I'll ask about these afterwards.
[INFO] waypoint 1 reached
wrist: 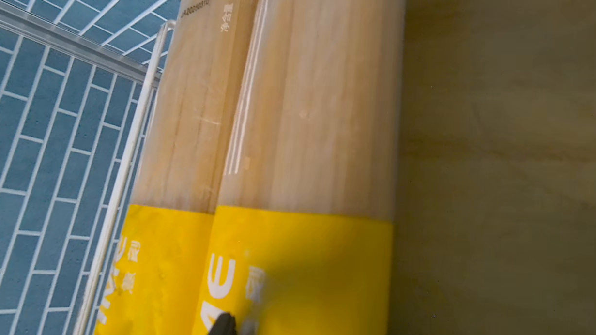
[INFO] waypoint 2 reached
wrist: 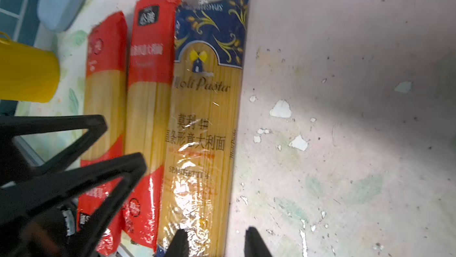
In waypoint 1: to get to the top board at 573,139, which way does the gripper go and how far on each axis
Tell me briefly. Should be 72 mm right, 51 mm up and 12 mm forward.
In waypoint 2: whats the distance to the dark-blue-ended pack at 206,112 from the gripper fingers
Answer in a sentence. It measures 146 mm.
